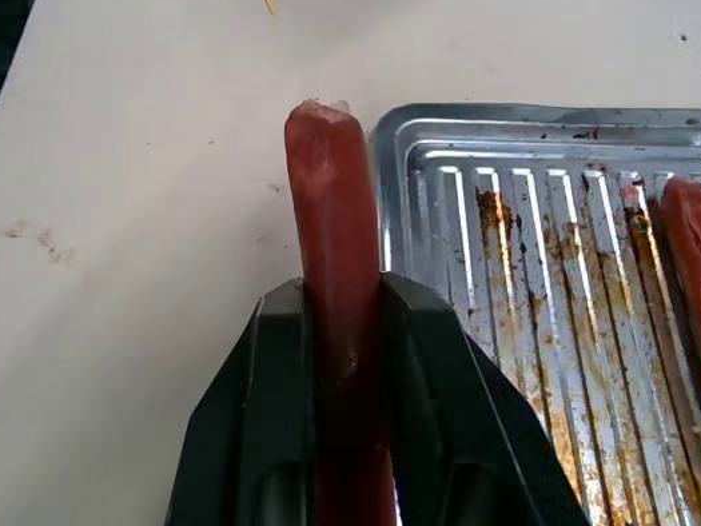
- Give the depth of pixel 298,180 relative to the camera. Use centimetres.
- Its depth is about 9.3 centimetres.
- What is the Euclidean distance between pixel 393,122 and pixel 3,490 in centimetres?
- About 16.2 centimetres.
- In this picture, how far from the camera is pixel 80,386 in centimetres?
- Its depth is about 15.2 centimetres.
